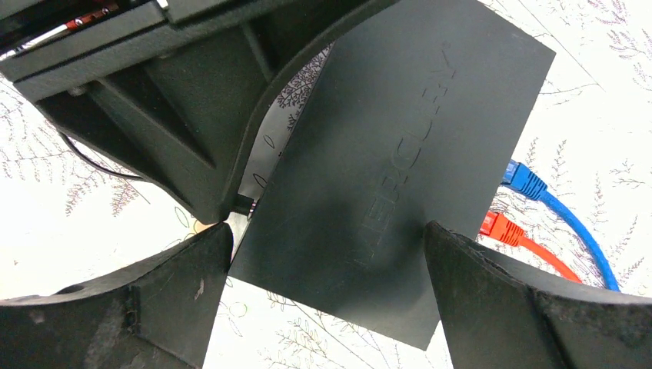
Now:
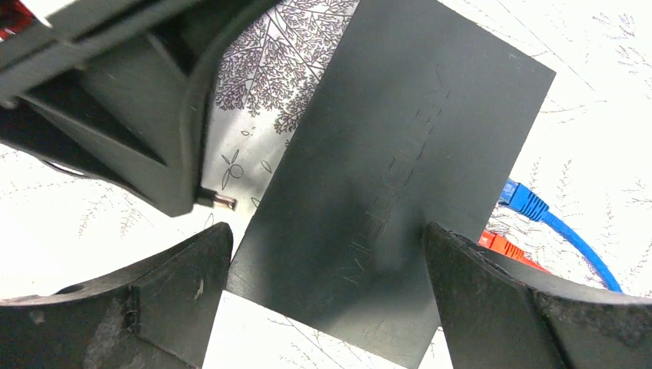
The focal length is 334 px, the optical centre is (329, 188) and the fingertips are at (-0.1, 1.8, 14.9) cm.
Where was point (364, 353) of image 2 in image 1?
[366, 331]
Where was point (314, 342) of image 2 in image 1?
[317, 321]
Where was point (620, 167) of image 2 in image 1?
[609, 148]
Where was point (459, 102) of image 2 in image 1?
[464, 82]
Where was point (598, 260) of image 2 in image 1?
[588, 237]
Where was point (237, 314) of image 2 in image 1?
[240, 296]
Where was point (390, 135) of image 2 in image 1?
[397, 115]
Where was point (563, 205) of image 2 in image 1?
[558, 185]
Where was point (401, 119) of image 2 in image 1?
[408, 99]
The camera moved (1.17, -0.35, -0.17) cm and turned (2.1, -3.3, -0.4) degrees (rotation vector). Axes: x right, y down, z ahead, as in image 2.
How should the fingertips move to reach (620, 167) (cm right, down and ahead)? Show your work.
Match in image 1: (609, 148)
Lens distortion: small
Corrected for the turn = (609, 148) rotated by (-2.1, 3.3, 0.4) degrees = (643, 161)
Disparity in x = 643 - 620 = 23 px
Pixels from centre = 643 - 329 = 314 px
Depth = (focal length * move right - pixels from centre * move ahead) / disparity = (334 * 1.17 - 314 * (-0.17)) / 23 = (390.78 - (-53.38)) / 23 = 444.16 / 23 = 19.3 cm
Right of the camera ~ 17.1 cm
Down from the camera ~ -1.2 cm
Offset = (right, down, depth) - fingertips = (17.1, -1.2, 19.3) - (-0.1, 1.8, 14.9) = (17.2, -3.0, 4.4) cm
Would closing now pinch that exact spot? no
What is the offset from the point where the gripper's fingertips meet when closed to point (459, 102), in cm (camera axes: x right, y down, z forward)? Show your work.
Match in image 1: (464, 82)
Lens distortion: small
Corrected for the turn = (464, 82) rotated by (-2.1, 3.3, 0.4) degrees = (486, 94)
Disparity in x = 486 - 459 = 27 px
Pixels from centre = 486 - 329 = 157 px
Depth = (focal length * move right - pixels from centre * move ahead) / disparity = (334 * 1.17 - 157 * (-0.17)) / 27 = (390.78 - (-26.69)) / 27 = 417.47 / 27 = 15.5 cm
Right of the camera = (x - centre x) * depth / focal length = (459 - 329) * 15.5 / 334 = 6.0 cm
Down from the camera = (y - centre y) * depth / focal length = (102 - 188) * 15.5 / 334 = -4.0 cm
Offset = (right, down, depth) - fingertips = (6.0, -4.0, 15.5) - (-0.1, 1.8, 14.9) = (6.1, -5.8, 0.6) cm
Would closing now pinch that exact spot? no
